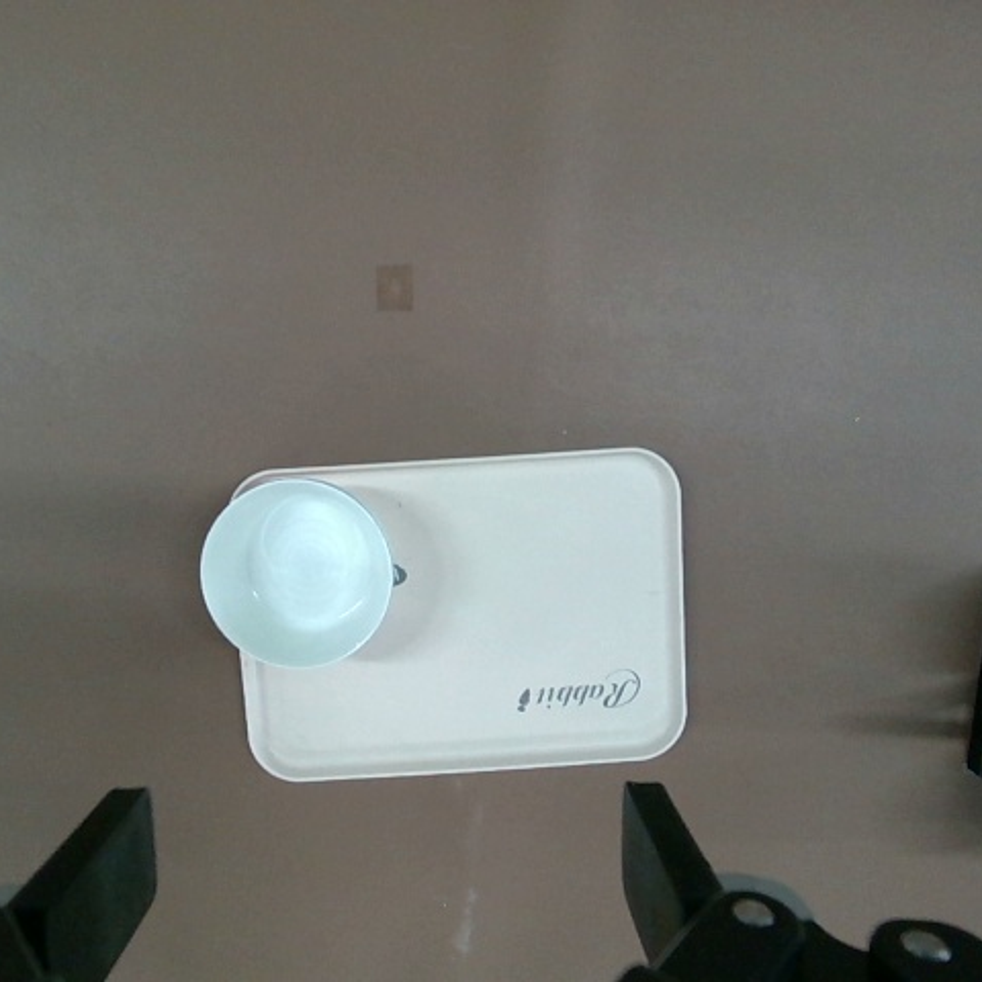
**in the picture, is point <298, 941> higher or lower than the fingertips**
lower

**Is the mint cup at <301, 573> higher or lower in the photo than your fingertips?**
higher

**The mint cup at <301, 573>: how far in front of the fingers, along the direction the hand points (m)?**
0.365 meters

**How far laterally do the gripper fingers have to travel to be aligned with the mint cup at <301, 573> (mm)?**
left: 84 millimeters

